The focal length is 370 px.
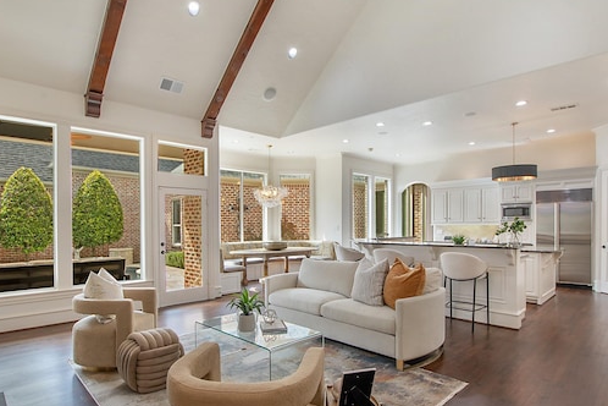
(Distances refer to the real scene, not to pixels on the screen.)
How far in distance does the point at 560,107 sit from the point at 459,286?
321 cm

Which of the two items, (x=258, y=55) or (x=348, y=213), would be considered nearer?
(x=258, y=55)

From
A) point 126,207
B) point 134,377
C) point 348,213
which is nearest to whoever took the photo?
point 134,377

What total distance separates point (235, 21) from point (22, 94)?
294 centimetres

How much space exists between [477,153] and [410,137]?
2.73 metres

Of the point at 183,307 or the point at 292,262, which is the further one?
the point at 292,262

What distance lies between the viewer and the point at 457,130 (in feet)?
23.1

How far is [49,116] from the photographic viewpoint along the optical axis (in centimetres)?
515

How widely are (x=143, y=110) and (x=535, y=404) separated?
20.3 ft

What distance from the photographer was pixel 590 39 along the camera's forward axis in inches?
156

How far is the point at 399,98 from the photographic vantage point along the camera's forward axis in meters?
5.68

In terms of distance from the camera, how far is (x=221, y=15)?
5.21 meters

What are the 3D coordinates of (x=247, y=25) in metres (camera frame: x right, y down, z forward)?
(-0.81, -2.53, 5.44)

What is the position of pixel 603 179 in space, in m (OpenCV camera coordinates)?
(5.64, -0.44, 6.74)

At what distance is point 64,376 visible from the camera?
3274 millimetres

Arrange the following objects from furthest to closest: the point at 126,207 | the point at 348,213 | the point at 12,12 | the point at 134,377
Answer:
the point at 348,213
the point at 126,207
the point at 12,12
the point at 134,377

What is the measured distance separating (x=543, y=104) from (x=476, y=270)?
9.53 ft

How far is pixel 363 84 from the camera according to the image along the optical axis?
622 cm

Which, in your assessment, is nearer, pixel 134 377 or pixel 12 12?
pixel 134 377

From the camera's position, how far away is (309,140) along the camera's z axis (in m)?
7.94

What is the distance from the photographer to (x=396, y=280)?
11.7 ft

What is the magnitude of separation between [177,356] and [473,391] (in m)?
2.45

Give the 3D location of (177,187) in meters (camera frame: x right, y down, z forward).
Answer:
(-2.13, -0.25, 6.31)
